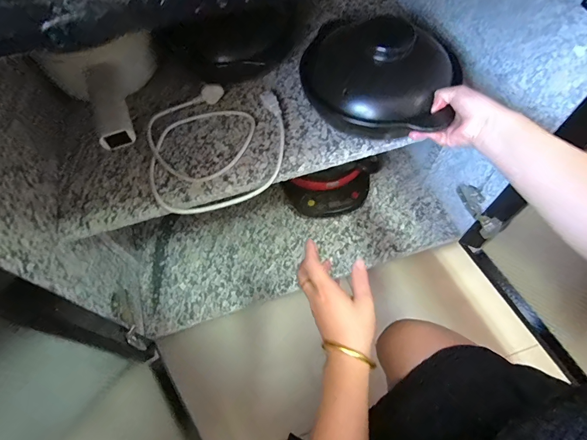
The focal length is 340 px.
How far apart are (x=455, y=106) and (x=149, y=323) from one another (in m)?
0.65

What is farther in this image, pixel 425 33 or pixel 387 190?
pixel 387 190

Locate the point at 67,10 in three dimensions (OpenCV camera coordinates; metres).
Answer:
(-0.098, -0.091, 0.149)

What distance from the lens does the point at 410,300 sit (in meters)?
0.82

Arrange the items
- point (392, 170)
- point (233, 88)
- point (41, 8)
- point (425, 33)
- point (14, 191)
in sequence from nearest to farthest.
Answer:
point (41, 8) < point (14, 191) < point (425, 33) < point (233, 88) < point (392, 170)

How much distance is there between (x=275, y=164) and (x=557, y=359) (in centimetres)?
61.5

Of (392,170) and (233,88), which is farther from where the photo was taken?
(392,170)

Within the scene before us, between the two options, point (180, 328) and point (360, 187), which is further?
point (360, 187)

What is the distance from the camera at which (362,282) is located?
1.233ft

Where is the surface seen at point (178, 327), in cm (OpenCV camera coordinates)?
(-22.6, 21.2, 67.5)

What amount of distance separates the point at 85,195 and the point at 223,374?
1.651 feet

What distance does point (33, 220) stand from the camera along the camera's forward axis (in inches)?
17.29

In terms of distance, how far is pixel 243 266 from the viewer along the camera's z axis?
73.7 cm

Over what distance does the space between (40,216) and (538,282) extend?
3.196 ft

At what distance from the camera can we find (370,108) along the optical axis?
1.592ft

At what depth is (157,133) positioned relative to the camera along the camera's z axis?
564 mm

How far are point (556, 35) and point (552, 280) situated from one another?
569mm

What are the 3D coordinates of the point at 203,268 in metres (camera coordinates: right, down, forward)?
(-0.194, 0.105, 0.738)

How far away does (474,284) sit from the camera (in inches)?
32.57

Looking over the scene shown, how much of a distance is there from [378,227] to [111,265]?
0.55 m

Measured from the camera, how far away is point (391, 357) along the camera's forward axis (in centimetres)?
49.8

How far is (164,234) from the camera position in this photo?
784 millimetres

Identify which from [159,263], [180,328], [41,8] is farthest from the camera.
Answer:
[159,263]
